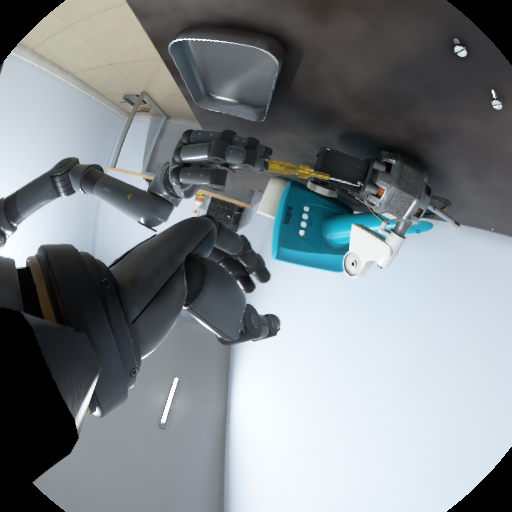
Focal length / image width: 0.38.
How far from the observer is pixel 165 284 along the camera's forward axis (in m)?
0.07

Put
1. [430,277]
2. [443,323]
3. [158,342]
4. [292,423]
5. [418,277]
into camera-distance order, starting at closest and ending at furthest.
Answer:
[158,342] → [443,323] → [430,277] → [418,277] → [292,423]

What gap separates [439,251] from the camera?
257 mm

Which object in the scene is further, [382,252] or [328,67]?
[382,252]

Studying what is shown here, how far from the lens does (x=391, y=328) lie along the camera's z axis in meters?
0.33

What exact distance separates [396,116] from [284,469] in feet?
3.00

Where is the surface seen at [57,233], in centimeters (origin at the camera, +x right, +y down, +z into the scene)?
(-233.0, -26.4, 137.9)

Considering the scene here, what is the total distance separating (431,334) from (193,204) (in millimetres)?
2369

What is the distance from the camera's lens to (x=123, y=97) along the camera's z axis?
3.990 ft

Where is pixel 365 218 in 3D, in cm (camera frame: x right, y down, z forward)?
(23.5, -8.1, 36.2)

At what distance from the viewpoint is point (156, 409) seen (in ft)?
3.63

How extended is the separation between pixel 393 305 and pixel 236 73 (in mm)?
490

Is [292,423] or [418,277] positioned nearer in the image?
[418,277]

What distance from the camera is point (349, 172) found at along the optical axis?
0.18 meters

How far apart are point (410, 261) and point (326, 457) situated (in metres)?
0.54

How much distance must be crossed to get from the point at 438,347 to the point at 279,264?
4.002ft

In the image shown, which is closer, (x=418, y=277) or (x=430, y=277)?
(x=430, y=277)

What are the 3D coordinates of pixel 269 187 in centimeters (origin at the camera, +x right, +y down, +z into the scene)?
(4.2, -21.1, 56.6)

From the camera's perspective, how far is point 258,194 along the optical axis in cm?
220.9

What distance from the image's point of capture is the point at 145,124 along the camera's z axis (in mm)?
1849

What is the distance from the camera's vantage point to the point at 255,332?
10.7 centimetres

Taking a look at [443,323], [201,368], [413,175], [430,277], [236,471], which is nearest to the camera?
[413,175]

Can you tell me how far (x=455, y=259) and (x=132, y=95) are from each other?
2.60 meters
